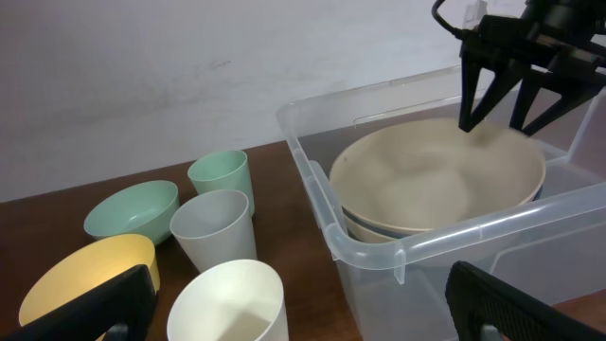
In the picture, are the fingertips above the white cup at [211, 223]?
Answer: No
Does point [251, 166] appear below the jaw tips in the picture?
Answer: No
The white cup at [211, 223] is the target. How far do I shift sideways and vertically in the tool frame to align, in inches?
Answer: Left: 3.9 in, down: 4.9 in
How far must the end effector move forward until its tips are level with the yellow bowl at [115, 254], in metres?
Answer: Approximately 0.193 m
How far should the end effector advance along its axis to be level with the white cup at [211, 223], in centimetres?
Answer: Approximately 20.2 cm
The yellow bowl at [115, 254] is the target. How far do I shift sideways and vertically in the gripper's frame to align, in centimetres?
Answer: Left: 21.1 cm, down: 16.1 cm
